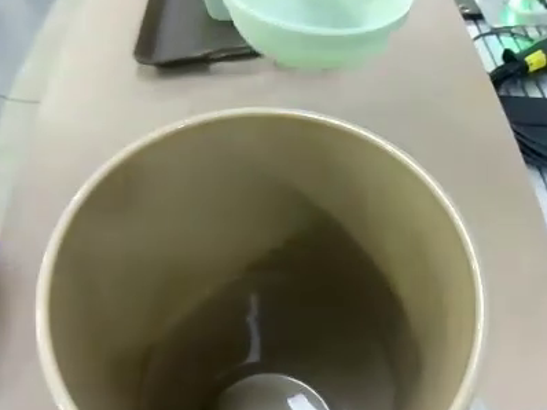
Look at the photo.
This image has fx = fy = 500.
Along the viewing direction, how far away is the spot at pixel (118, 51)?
Depth: 67.8 cm.
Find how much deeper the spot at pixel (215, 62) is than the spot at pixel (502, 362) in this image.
The gap is 25.1 cm.
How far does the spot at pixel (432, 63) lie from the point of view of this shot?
The depth is 57.5 cm.
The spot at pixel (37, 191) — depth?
Roughly 55.7 cm.
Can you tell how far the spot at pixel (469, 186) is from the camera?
47.6 cm, roughly.
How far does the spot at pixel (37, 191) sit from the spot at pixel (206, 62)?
About 27.1 cm.
